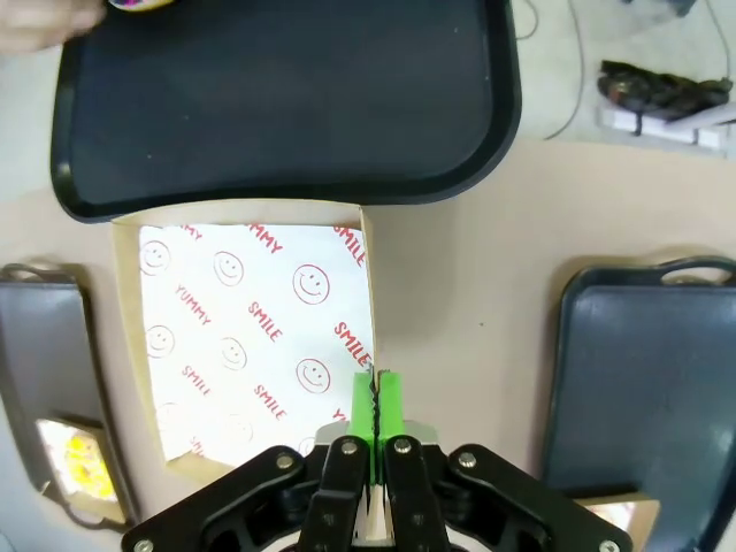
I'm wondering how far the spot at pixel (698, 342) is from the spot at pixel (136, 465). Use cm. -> About 65.5cm apart.
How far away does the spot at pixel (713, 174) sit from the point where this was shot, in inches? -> It's about 11.1in away.
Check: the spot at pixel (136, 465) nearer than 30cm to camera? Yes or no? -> No
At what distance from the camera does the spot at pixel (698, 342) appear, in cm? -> Depth: 30.7cm.
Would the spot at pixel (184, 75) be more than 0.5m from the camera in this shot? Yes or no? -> No
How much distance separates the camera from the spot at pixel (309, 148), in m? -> It's 0.339m away.
